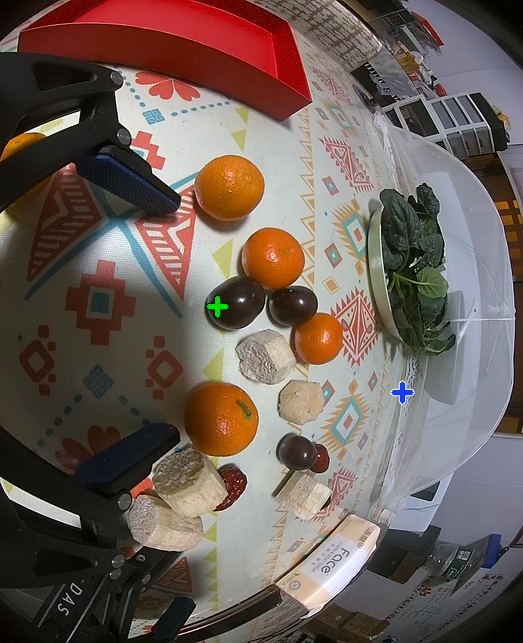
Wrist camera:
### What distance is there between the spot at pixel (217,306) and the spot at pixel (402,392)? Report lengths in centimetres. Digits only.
30.8

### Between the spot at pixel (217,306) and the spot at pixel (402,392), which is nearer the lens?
spot at pixel (217,306)

